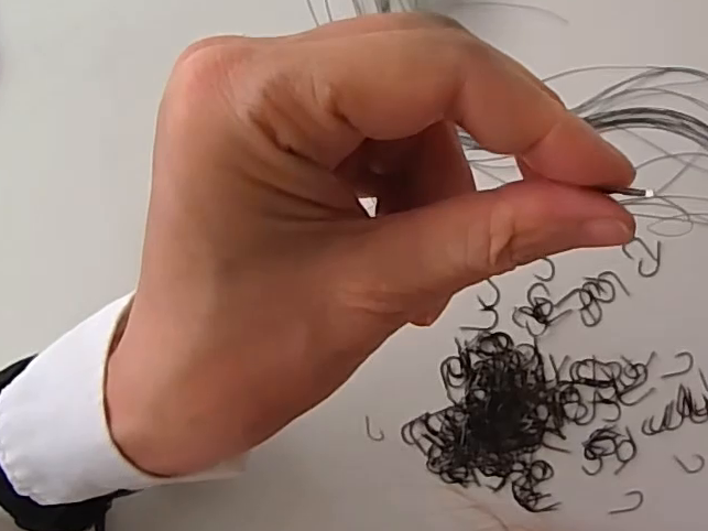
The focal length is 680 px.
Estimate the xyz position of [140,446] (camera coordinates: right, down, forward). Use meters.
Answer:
(-0.047, 0.039, 0.139)

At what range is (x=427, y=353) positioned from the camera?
0.863ft

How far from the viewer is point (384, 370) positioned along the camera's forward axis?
26.7 cm

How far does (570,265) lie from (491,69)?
0.536 feet

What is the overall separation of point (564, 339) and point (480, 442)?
53mm

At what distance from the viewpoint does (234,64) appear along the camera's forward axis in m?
0.107

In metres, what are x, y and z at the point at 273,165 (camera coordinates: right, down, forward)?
(-0.013, -0.016, 0.110)

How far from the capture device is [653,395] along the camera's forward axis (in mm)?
255

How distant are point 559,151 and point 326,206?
0.042 m

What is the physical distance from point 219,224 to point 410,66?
41 millimetres

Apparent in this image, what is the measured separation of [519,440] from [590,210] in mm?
163

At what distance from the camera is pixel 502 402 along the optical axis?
0.853 feet

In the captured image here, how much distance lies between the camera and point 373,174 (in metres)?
0.148

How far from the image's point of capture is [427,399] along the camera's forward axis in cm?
26.5

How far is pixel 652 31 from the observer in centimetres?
25.1

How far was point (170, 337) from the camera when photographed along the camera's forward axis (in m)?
0.125

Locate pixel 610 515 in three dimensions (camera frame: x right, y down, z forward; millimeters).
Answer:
(105, 109, 260)
